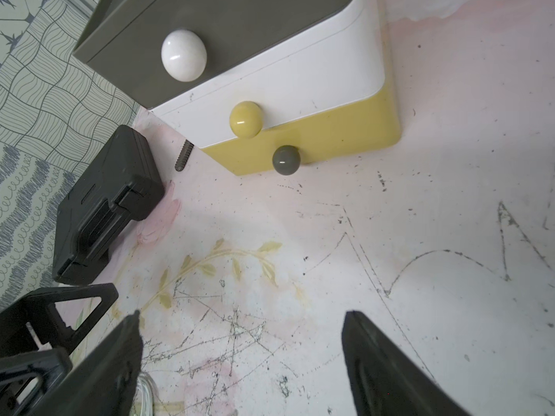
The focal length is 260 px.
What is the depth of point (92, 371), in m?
0.068
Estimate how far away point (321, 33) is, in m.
0.156
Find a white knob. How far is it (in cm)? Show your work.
Location: (183, 49)
Endpoints: (161, 55), (206, 55)
Apparent size = 206 - 161 = 45 px
Physical size: about 2.8 cm
Distance from the camera = focal length * physical size / apparent size = 260 * 2.8 / 45 = 16.2 cm
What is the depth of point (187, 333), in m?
0.303
